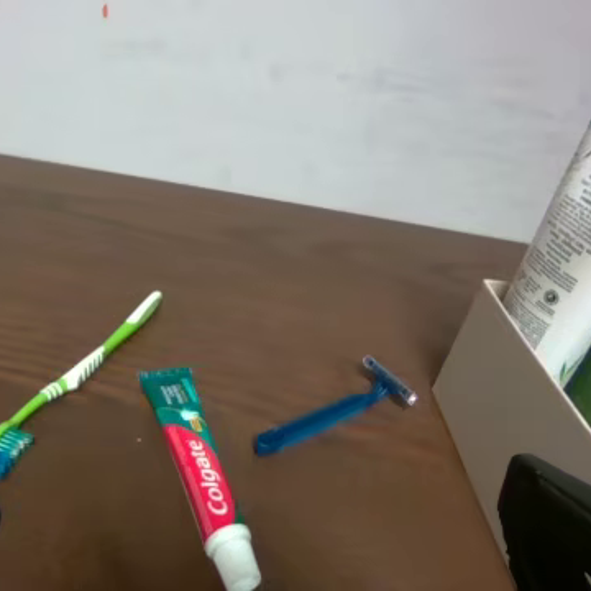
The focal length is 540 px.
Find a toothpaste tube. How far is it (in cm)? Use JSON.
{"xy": [168, 384], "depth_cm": 32.4}
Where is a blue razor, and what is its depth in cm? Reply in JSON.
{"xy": [317, 421], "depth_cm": 32.4}
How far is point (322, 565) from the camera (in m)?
0.253
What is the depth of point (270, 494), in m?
0.282
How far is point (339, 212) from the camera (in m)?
0.605
